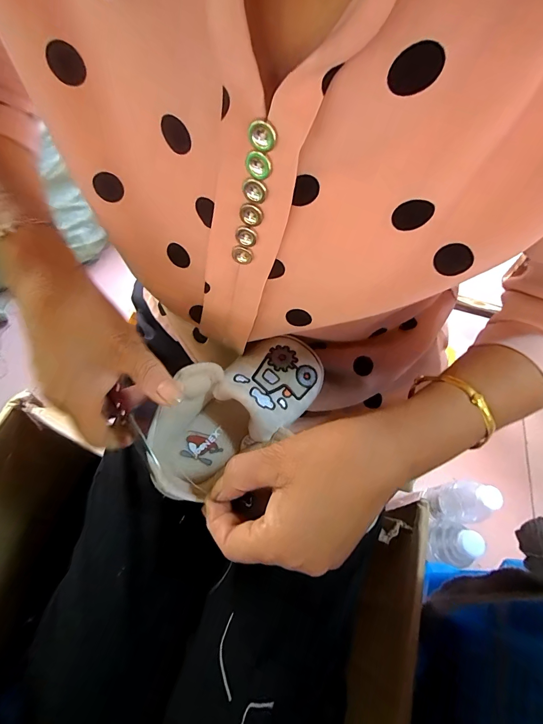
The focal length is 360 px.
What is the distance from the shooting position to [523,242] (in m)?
0.159

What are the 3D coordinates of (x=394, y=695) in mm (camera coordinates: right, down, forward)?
(110, 298, 321)

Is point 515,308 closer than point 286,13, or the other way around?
point 286,13

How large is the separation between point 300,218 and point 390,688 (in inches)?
16.00

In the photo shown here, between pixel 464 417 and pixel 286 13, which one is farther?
pixel 464 417

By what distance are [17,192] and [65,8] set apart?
0.106 metres

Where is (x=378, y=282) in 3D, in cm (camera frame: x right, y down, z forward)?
(5.9, -4.4, 19.7)

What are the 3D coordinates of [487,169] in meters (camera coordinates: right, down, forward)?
(0.088, -0.078, 0.146)

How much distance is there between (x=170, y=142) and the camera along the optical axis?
7.26 inches

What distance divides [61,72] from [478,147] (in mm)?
201

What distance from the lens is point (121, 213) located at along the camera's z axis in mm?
232

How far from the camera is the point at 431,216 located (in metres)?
0.166

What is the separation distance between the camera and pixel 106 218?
0.240m

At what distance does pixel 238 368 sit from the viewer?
27.4 cm

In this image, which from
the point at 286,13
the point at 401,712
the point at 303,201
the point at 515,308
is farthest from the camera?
the point at 401,712

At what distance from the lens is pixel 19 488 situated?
46.9 centimetres

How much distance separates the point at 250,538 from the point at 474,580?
256 millimetres

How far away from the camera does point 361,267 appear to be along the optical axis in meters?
0.193

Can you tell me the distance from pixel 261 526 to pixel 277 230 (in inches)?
6.15

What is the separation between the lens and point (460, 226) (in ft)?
0.548

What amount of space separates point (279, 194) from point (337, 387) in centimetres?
18.6

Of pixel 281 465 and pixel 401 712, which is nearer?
pixel 281 465

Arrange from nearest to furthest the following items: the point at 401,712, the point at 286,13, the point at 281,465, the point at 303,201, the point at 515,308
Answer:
the point at 286,13 → the point at 303,201 → the point at 281,465 → the point at 515,308 → the point at 401,712
